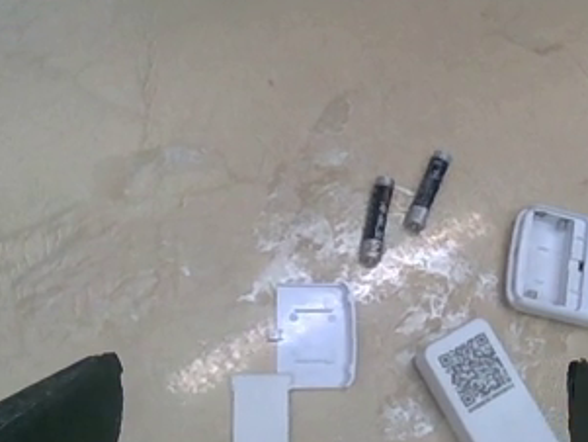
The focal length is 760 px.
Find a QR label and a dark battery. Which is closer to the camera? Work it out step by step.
QR label: at (473, 366), depth ≈ 34.1 cm
Dark battery: at (438, 165), depth ≈ 38.4 cm
Depths: 34.1 < 38.4
Closer: QR label
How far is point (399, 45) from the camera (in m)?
0.406
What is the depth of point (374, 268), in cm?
36.7
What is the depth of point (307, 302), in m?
0.354
